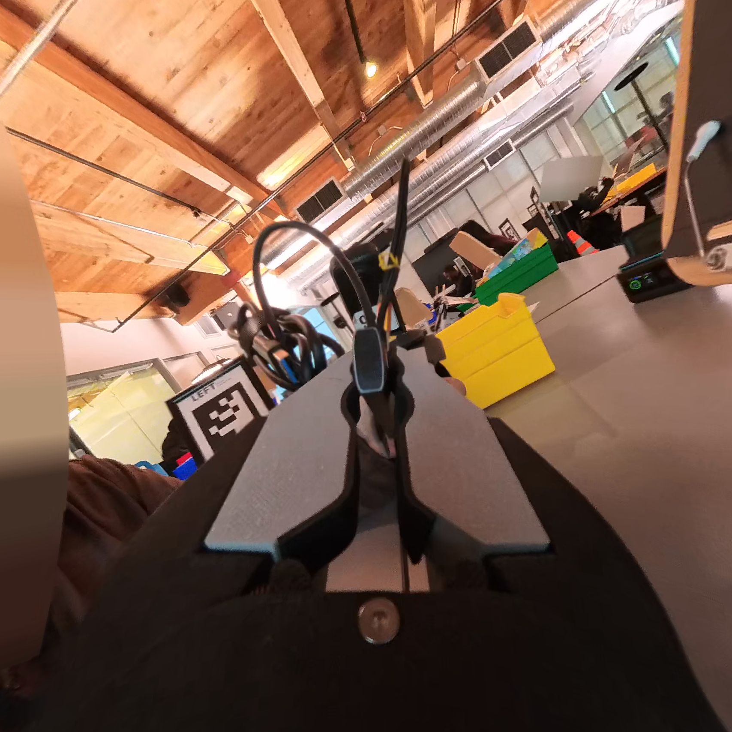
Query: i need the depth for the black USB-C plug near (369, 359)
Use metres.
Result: Approximately 0.11 m.
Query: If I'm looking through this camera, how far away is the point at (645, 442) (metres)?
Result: Approximately 0.23 m.
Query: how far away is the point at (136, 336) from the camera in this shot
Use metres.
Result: Approximately 4.81 m.
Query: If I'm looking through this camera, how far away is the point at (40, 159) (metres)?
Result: Approximately 2.78 m.
